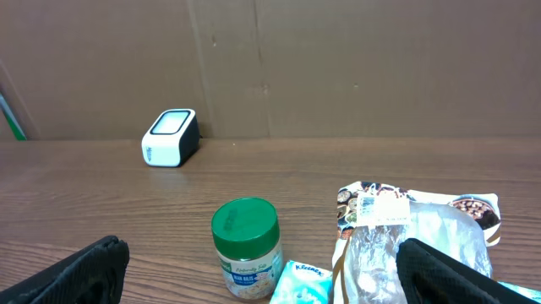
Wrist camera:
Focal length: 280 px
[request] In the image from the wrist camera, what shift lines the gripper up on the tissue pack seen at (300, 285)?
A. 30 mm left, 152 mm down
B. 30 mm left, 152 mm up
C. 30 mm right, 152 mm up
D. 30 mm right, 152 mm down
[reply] D
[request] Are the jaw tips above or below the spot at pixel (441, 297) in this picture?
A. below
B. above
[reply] B
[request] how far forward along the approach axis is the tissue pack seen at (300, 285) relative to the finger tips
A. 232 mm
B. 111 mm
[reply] B
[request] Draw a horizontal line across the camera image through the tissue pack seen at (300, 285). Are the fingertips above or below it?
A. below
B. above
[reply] B
